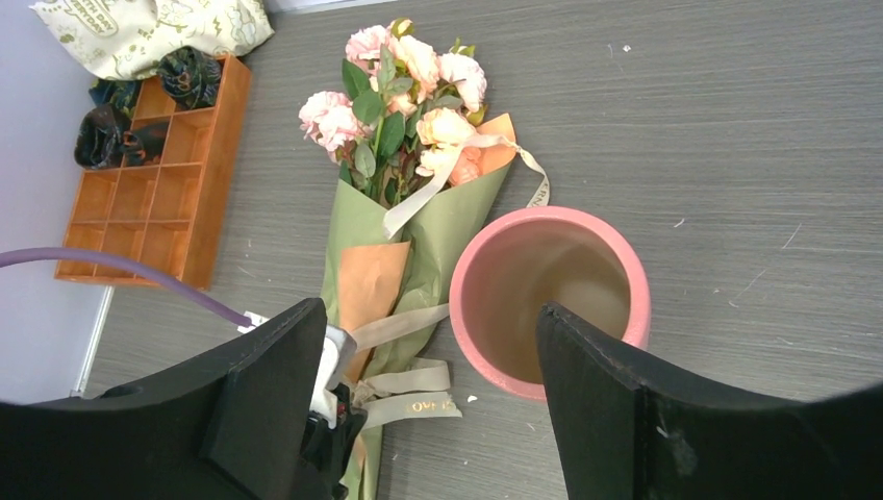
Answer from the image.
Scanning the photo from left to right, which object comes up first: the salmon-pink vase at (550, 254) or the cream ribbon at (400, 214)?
the cream ribbon
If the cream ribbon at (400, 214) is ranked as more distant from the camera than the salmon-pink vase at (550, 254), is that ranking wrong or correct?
correct
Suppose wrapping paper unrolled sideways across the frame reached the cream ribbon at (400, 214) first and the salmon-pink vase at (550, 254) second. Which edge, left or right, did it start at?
left
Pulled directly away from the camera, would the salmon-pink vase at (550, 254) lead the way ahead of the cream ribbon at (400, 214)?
no
